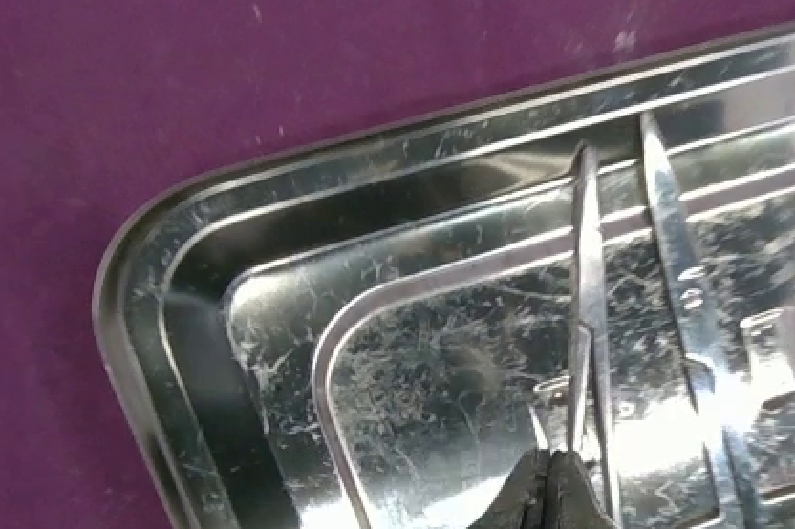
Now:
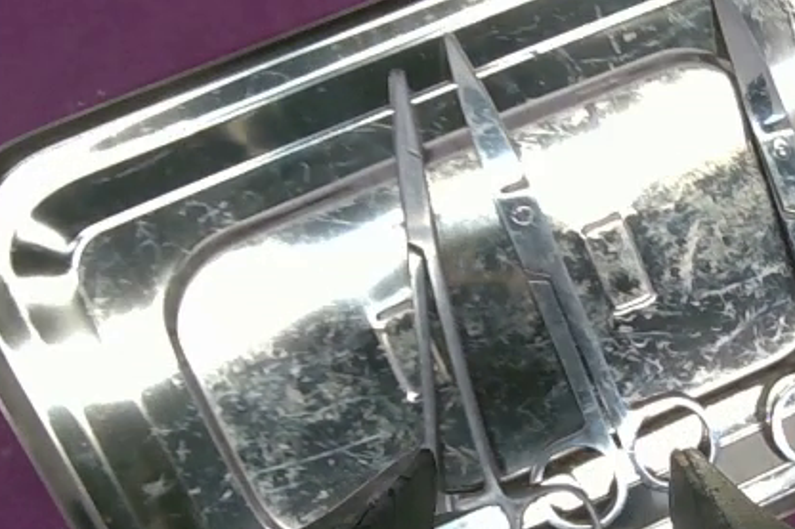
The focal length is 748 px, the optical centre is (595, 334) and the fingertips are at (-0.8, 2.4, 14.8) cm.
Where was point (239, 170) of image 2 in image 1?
[412, 226]
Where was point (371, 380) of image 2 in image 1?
[516, 452]
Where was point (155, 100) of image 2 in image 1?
[343, 148]
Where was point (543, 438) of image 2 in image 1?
[676, 522]
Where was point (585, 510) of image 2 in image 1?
out of view
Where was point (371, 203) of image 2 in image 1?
[542, 274]
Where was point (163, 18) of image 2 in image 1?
[359, 63]
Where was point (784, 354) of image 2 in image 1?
out of view
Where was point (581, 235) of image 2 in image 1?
[742, 327]
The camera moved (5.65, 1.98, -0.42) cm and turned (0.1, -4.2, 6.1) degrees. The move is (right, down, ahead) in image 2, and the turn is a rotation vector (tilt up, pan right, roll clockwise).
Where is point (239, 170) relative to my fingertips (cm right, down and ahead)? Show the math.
Match in image 1: (412, 226)
Lens distortion: small
Without the rotation = (412, 226) rotated by (-0.1, 4.2, -6.1) degrees = (459, 246)
Parallax in x = 459 - 239 = 220 px
Pixels from centre = 459 - 595 = -136 px
Depth = (focal length * move right - pixels from centre * move ahead) / parallax = (748 * 5.65 - (-136) * (-0.42)) / 220 = (4226.2 - 57.12) / 220 = 4169.08 / 220 = 19.0 cm
Right of the camera = (x - centre x) * depth / focal length = (239 - 595) * 19.0 / 748 = -9.0 cm
Down from the camera = (y - centre y) * depth / focal length = (170 - 334) * 19.0 / 748 = -4.2 cm
Offset = (right, down, depth) - fingertips = (-9.0, -4.2, 19.0) - (-0.8, 2.4, 14.8) = (-8.2, -6.6, 4.2) cm
Between the fingers? no
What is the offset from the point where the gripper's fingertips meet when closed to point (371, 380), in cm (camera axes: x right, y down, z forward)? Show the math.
Match in image 1: (516, 452)
Lens distortion: small
Without the rotation = (516, 452) rotated by (-0.1, 4.2, -6.1) degrees = (584, 458)
Parallax in x = 584 - 371 = 213 px
Pixels from centre = 584 - 595 = -11 px
Depth = (focal length * move right - pixels from centre * move ahead) / parallax = (748 * 5.65 - (-11) * (-0.42)) / 213 = (4226.2 - 4.62) / 213 = 4221.58 / 213 = 19.8 cm
Right of the camera = (x - centre x) * depth / focal length = (371 - 595) * 19.8 / 748 = -5.9 cm
Down from the camera = (y - centre y) * depth / focal length = (380 - 334) * 19.8 / 748 = 1.2 cm
Offset = (right, down, depth) - fingertips = (-5.9, 1.2, 19.8) - (-0.8, 2.4, 14.8) = (-5.1, -1.2, 5.0) cm
Between the fingers? no
